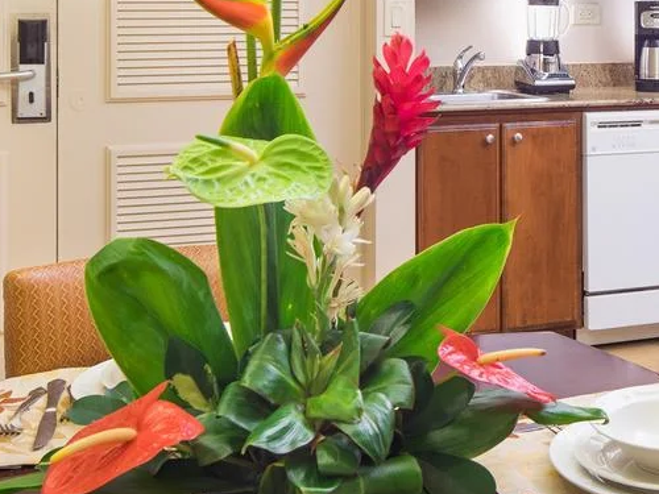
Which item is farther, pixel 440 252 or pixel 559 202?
pixel 559 202

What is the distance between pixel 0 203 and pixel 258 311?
315cm

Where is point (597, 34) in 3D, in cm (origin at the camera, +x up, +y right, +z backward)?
(97, 123, -507)

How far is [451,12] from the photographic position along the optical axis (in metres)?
4.89

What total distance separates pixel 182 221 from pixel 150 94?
17.3 inches

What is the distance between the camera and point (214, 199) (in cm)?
67

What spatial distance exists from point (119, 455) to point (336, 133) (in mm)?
3451

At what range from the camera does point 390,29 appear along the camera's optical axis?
4.00 meters

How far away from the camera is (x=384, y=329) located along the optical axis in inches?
35.2

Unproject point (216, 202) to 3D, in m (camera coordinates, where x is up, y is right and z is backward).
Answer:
(0.02, -0.06, -0.66)

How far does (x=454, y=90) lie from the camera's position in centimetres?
478

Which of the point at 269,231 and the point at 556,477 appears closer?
the point at 269,231

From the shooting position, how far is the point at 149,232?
12.9 ft

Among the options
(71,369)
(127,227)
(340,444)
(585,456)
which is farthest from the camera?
(127,227)

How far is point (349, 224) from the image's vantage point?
2.60 ft

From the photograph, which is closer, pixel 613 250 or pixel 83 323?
pixel 83 323

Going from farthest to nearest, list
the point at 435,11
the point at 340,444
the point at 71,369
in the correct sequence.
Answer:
the point at 435,11, the point at 71,369, the point at 340,444

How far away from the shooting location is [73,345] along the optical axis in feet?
5.66

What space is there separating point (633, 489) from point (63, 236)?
10.4 feet

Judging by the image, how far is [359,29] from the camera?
163 inches

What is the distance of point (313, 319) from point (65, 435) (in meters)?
0.50

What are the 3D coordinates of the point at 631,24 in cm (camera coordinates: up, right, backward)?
(104, 140, -512)

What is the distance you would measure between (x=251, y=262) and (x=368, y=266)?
3251 millimetres
